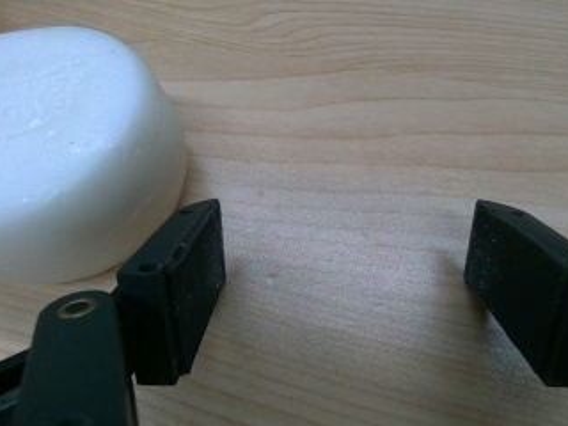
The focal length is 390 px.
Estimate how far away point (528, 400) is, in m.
0.091
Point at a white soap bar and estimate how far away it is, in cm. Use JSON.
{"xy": [61, 148], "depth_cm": 8.2}
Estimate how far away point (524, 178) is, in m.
0.121
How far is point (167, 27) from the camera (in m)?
0.156
